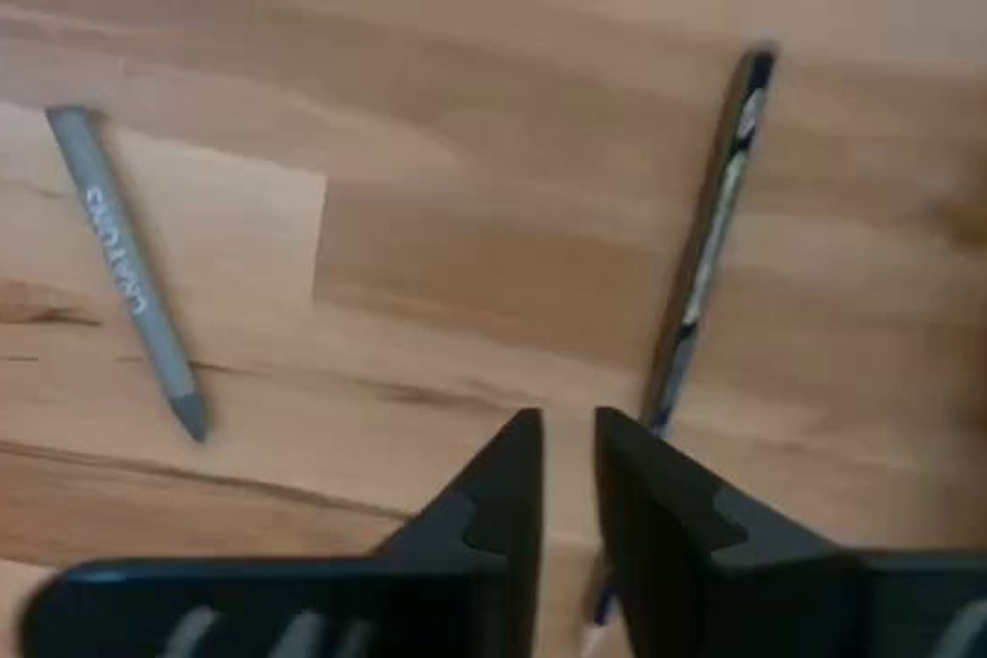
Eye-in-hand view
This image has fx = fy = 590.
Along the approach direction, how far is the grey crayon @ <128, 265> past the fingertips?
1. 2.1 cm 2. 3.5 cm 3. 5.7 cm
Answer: 3
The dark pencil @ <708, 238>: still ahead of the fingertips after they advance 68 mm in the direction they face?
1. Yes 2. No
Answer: 2
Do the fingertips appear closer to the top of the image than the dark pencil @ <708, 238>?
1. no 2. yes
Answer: 1
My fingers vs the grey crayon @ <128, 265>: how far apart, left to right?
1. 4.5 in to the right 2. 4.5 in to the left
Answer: 2
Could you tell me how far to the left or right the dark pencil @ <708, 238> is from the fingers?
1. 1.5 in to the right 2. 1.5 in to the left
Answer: 1
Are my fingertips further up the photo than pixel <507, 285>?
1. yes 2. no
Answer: 2
